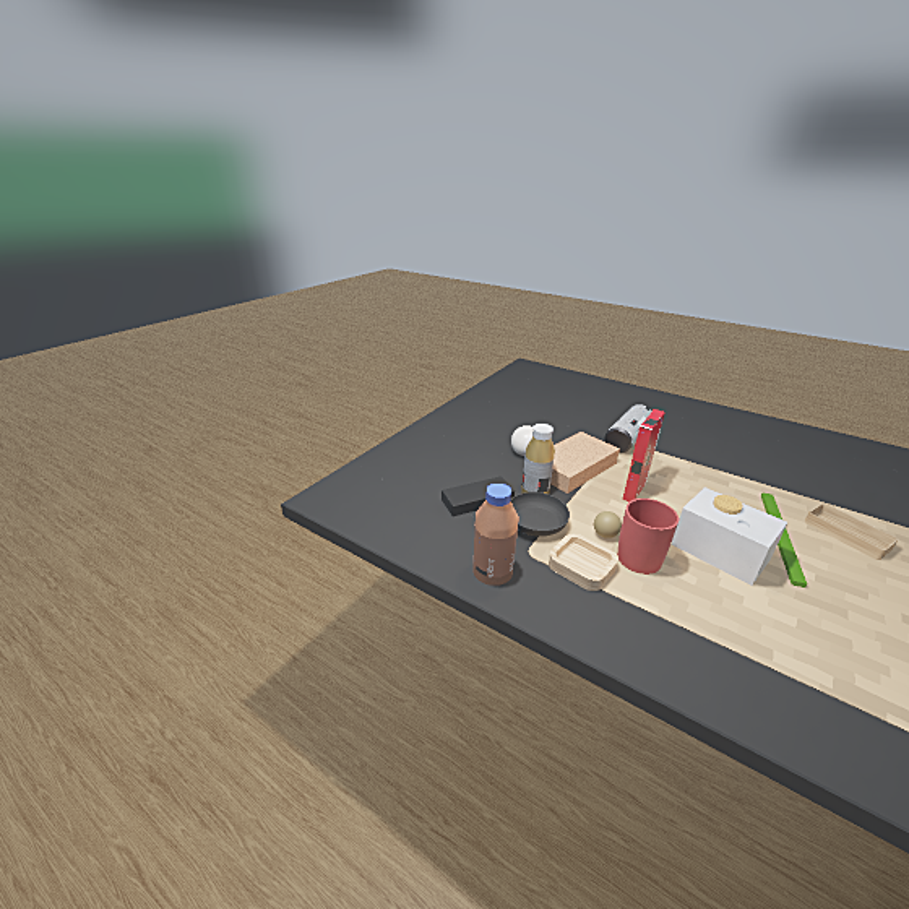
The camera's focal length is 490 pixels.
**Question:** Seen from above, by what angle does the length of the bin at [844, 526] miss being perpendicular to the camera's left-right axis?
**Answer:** 33 deg.

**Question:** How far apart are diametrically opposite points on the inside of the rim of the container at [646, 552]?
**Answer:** 6 cm.

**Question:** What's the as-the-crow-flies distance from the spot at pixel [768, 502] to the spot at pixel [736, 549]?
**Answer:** 21 cm.

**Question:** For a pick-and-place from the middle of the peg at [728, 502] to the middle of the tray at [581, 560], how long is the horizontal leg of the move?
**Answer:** 21 cm.

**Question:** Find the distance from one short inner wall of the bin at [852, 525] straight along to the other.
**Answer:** 10 cm.

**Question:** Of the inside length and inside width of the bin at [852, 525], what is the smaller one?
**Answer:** 4 cm.

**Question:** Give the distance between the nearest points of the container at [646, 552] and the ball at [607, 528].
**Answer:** 1 cm.

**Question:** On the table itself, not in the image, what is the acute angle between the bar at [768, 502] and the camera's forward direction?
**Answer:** 18 deg.

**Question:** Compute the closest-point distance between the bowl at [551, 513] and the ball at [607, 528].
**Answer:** 4 cm.

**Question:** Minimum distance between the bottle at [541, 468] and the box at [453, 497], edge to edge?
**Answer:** 2 cm.

